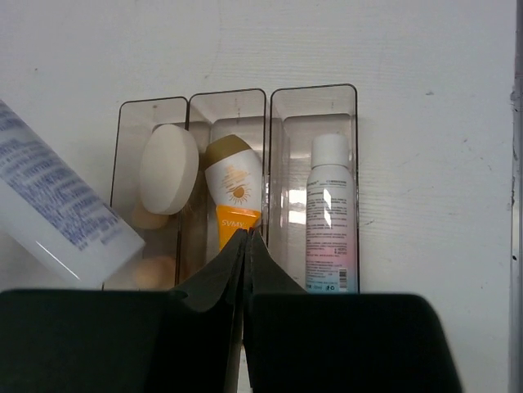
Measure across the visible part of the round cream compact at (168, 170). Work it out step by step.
Real size ≈ 8.4 cm
Edge pixels: (162, 215), (175, 125)
Size in pixels = √((175 − 162)² + (215 − 125)²) = 91 px
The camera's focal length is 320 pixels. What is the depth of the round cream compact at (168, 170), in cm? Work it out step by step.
Distance = focal length × real size / size in pixels = 320 × 8.4 / 91 = 29.5 cm
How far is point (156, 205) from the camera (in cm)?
30.0
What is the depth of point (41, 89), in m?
0.44
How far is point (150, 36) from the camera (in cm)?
41.3
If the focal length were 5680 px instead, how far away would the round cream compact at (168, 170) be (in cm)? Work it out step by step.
Distance = focal length × real size / size in pixels = 5680 × 8.4 / 91 = 524.3 cm
